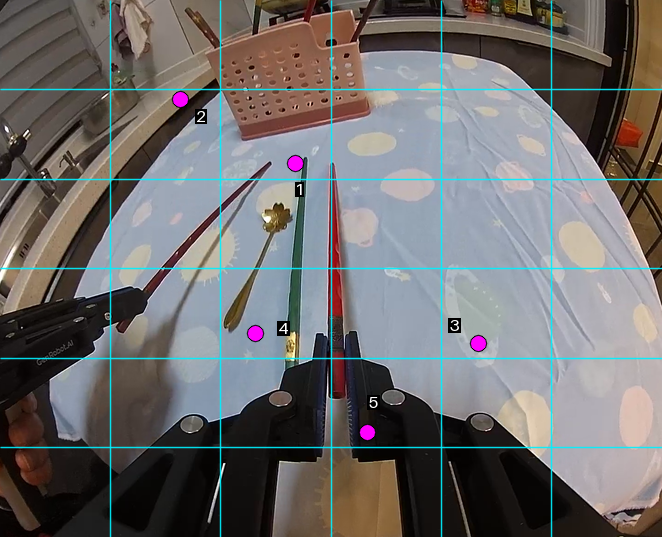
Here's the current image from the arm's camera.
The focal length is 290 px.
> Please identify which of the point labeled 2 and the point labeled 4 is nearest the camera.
Closer: the point labeled 4
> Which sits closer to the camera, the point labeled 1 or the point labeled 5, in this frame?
The point labeled 5, by the look of it.
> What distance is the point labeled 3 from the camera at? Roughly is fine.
0.16 m, roughly.
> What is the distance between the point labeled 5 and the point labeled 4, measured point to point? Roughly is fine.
Roughly 0.15 m.
